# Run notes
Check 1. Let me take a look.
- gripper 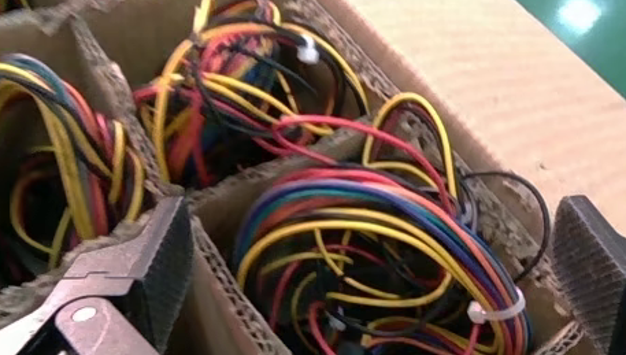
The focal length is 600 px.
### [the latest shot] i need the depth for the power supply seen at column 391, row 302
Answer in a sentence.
The camera sees the power supply seen at column 391, row 302 at a depth of 17.4 centimetres.

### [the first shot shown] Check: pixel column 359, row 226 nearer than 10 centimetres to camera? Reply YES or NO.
NO

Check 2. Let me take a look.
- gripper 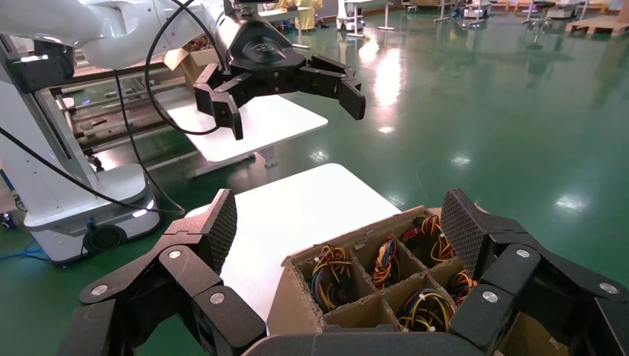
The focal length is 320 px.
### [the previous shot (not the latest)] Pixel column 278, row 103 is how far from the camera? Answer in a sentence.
The camera's distance to pixel column 278, row 103 comes out to 18.6 centimetres.

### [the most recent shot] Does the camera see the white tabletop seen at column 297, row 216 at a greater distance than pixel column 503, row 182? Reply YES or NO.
NO

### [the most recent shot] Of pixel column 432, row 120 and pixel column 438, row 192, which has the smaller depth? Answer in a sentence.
Of pixel column 438, row 192 and pixel column 432, row 120, the one nearer the lens is pixel column 438, row 192.

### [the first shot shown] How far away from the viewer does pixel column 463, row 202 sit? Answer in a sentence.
The camera is separated from pixel column 463, row 202 by 18.3 centimetres.

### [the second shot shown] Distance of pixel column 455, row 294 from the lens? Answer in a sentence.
The z-distance from the camera to pixel column 455, row 294 is 46.1 centimetres.

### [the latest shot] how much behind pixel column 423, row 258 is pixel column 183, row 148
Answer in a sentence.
With pixel column 423, row 258 set to zero depth, pixel column 183, row 148 sits at 214.0 centimetres.

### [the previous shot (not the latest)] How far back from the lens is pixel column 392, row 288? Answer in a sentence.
The depth of pixel column 392, row 288 is 18.5 centimetres.

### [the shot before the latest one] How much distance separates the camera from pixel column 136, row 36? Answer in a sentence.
Pixel column 136, row 36 sits 22.6 centimetres from the camera.

